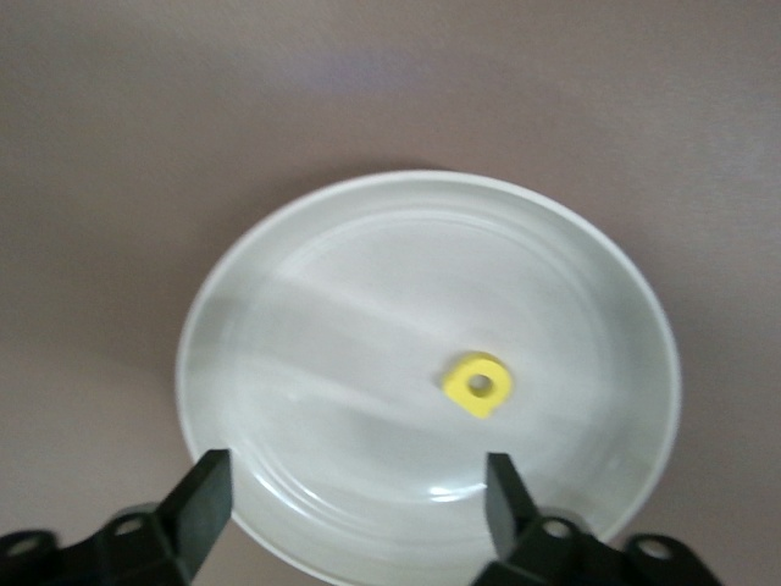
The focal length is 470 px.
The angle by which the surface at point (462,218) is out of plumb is 60 deg.
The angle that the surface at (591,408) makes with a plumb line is 69 deg.
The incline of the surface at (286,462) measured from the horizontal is 14 deg.
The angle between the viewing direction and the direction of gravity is 20 deg.
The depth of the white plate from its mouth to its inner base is 2 cm.
